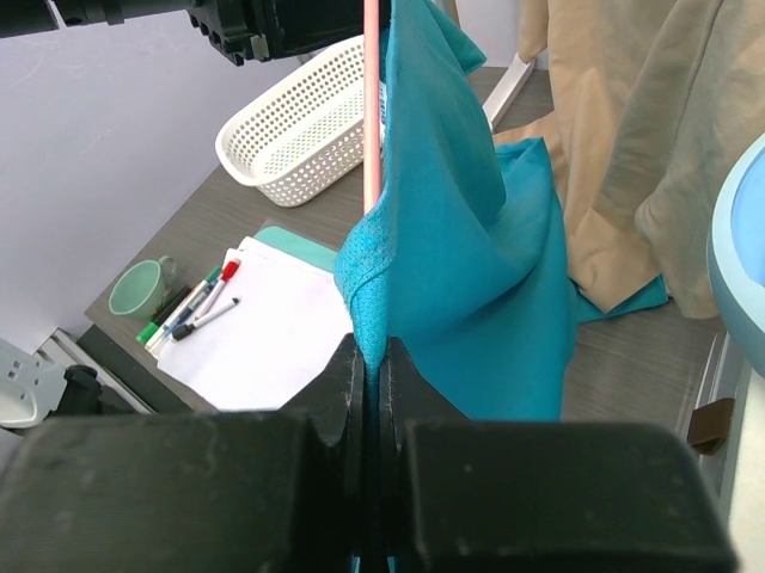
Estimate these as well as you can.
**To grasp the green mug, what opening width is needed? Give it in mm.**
115

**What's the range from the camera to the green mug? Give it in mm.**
713

